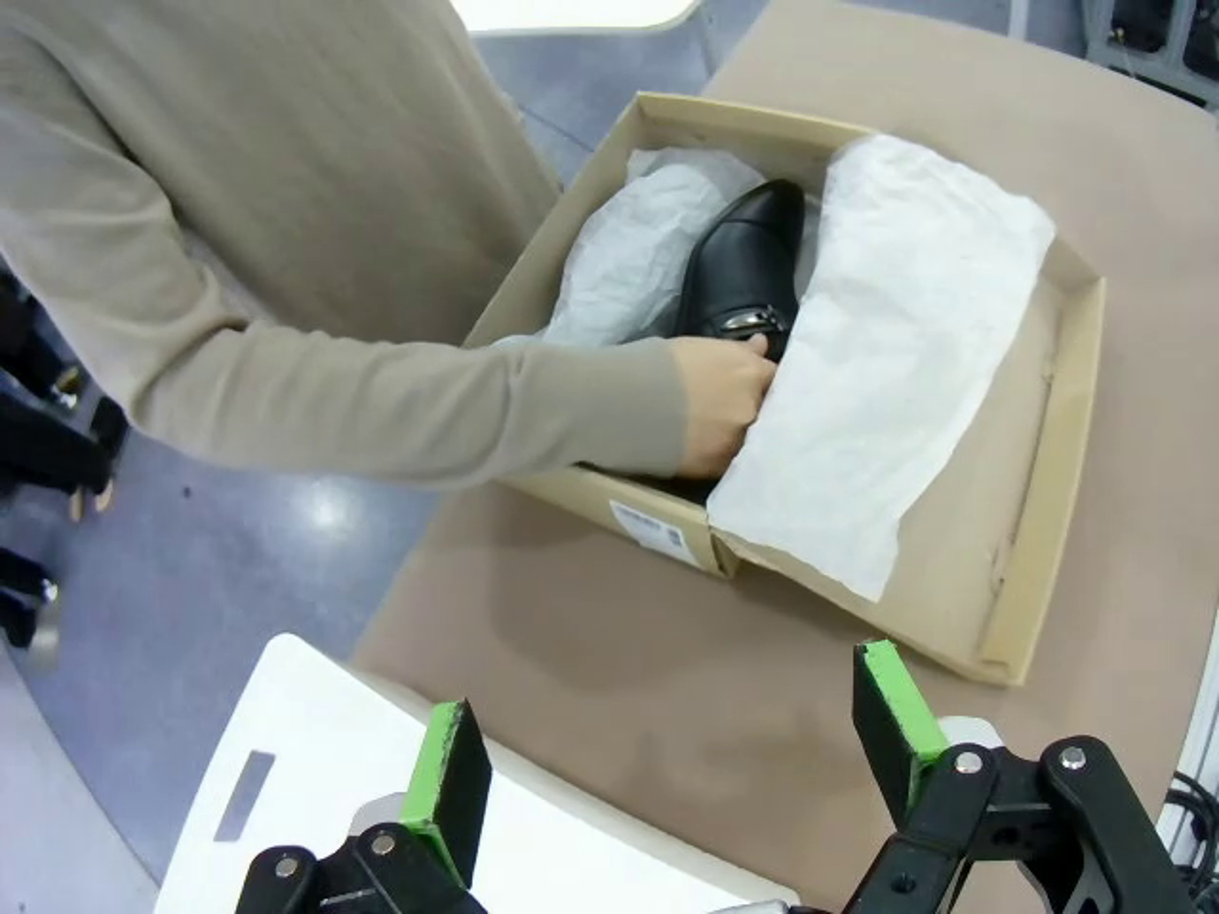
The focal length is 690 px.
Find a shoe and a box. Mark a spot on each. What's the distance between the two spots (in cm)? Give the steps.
Shoe: at (738, 290), depth ≈ 45.2 cm
Box: at (983, 534), depth ≈ 43.5 cm
Offset across the image ≈ 24.2 cm
Depth offset = 45.2 - 43.5 = 1.7 cm
Total distance = sqrt(offset across the image^2 + depth offset^2) = sqrt(24.2^2 + 1.7^2) = 24.3 cm
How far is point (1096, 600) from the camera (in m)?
0.394
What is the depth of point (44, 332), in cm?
274.0
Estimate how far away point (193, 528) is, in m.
1.892
